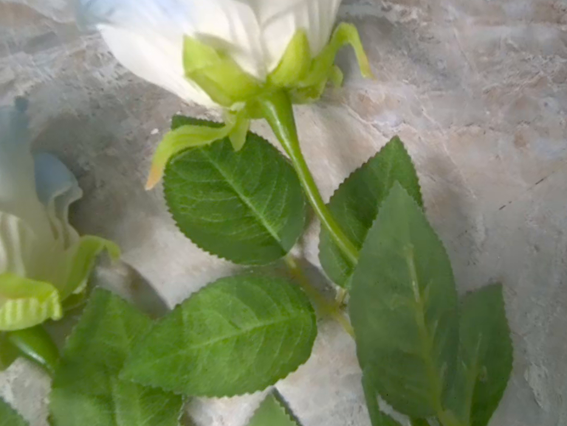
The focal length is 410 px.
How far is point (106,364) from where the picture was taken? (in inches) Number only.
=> 5.5
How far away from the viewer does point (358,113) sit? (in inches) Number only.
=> 5.7
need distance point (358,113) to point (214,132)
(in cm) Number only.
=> 4.9
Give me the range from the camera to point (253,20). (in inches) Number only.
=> 4.3
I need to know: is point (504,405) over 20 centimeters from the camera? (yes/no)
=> no
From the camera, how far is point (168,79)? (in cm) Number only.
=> 12.4
